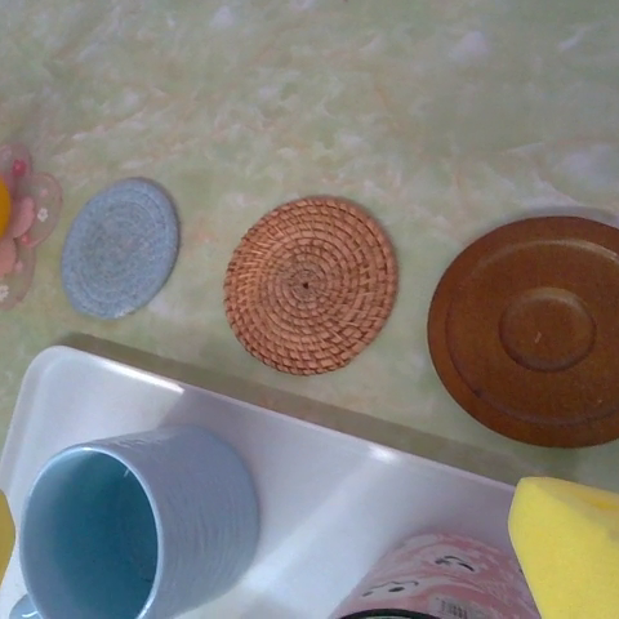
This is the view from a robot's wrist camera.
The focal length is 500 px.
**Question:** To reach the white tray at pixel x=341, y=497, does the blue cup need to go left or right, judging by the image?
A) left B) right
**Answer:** B) right

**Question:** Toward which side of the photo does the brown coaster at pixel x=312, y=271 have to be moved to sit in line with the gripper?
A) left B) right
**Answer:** A) left

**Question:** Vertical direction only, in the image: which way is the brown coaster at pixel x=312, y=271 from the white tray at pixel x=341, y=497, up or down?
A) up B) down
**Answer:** A) up

